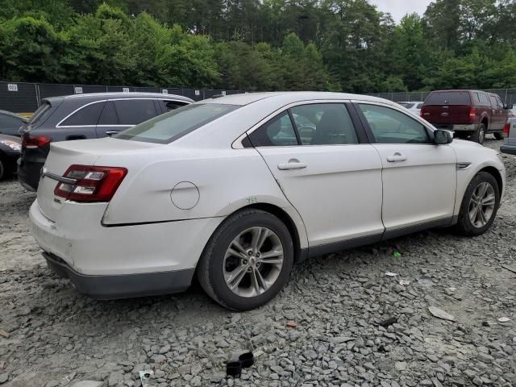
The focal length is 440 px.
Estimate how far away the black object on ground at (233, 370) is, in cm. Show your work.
Edge pixels: (234, 360), (234, 377)
Physical size ≈ 9.6 cm
Size in the image = 377 - 360 = 17 px
Depth = focal length · physical size / size in the image = 440 · 9.6 / 17 = 248.5 cm
